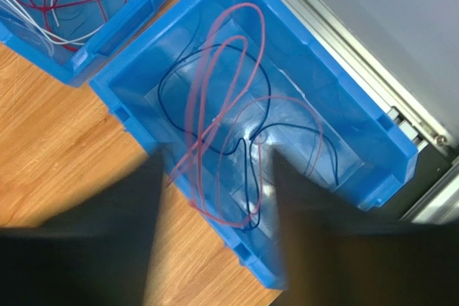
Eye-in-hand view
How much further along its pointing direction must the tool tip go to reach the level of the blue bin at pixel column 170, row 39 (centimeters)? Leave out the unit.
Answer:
15.4
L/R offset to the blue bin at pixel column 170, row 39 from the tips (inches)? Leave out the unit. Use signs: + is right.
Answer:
-1.5
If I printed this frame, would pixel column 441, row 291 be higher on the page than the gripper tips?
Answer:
no
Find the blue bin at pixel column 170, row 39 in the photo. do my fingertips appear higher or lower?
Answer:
lower
